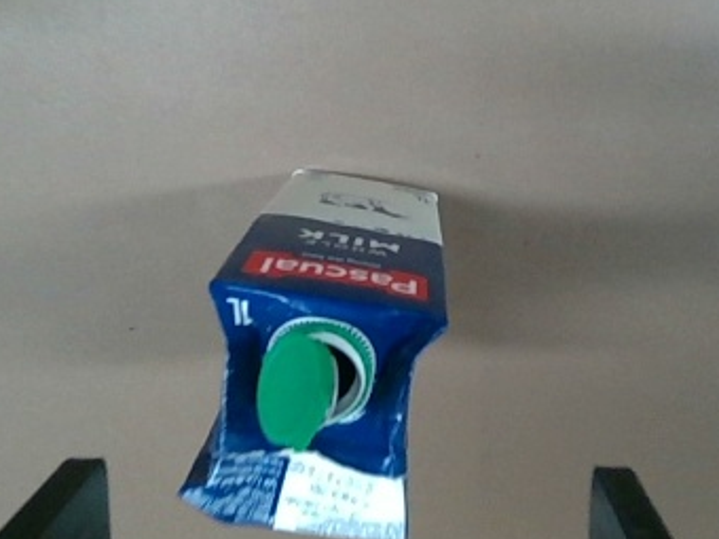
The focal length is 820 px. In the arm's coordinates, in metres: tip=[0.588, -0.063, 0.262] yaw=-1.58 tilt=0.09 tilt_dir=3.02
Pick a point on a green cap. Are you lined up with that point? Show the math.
Green cap: pixel (299, 381)
Spot straight below the gripper: (368, 371)
Error right in the picture ≈ -0.019 m
Error up in the picture ≈ 0.002 m
Picture right, in the arm's axes = (cos(yaw), sin(yaw)) = (cos(-1.58), sin(-1.58)) = (-0.009, -1.000)
Picture up, in the arm's axes = (-sin(yaw), cos(yaw)) = (1.000, -0.009)
Move = error right * picture right + error up * picture up = -0.019 * (-0.009, -1.000) + 0.002 * (1.000, -0.009) = (0.002, 0.019) m
Goal = tip + move = (0.588, -0.063) + (0.002, 0.019) = (0.590, -0.044) m
Length of the move = sqrt(0.002^2 + 0.019^2) = 0.019 m
Lined up (within 0.02 m)? 0.019 < 0.02, so yes
